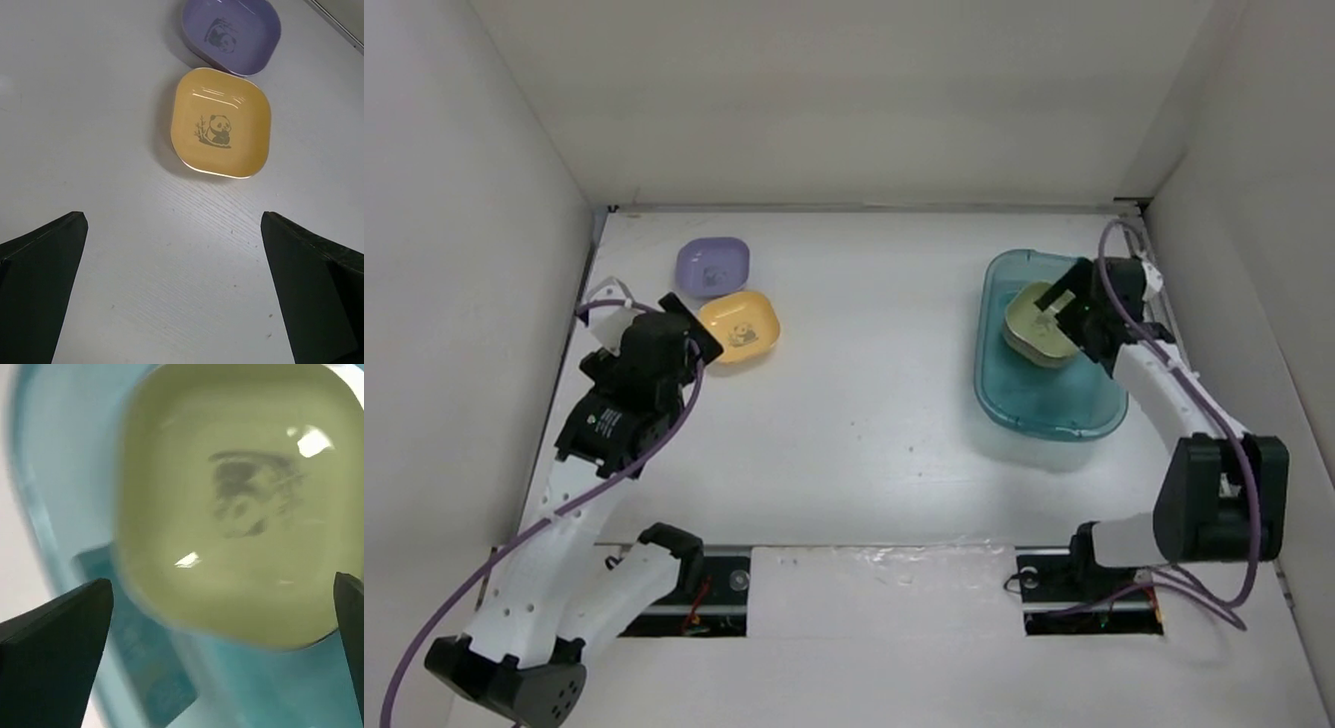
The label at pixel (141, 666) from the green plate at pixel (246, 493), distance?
12.9cm.
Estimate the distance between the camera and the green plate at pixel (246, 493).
21.8cm.
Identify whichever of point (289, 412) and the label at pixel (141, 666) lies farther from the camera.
The label at pixel (141, 666).
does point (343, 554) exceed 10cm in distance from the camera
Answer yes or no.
Yes.
